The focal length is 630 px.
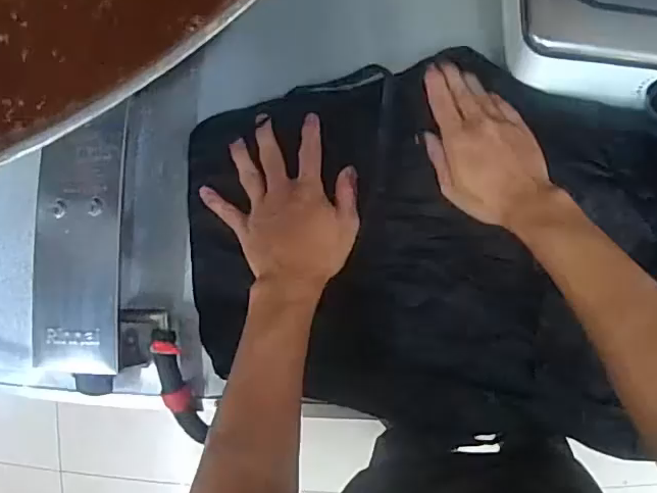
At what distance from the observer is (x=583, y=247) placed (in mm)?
419

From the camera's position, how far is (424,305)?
0.528 meters

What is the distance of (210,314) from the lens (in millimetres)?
538

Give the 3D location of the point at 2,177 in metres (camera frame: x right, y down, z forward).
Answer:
(-0.339, -0.075, 0.585)

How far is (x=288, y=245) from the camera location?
1.621 feet

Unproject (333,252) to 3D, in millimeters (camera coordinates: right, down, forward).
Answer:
(4, 5, 497)

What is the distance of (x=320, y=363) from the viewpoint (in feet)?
1.789

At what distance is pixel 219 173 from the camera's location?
56.0 centimetres

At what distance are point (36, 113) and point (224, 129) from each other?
27.4cm

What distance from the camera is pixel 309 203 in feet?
1.682

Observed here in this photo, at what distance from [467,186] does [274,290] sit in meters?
0.169

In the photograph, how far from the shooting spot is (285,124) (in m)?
0.555

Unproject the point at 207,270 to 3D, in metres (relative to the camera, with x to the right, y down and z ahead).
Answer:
(-0.106, 0.020, 0.546)

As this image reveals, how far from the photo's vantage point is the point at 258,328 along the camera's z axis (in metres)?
0.459
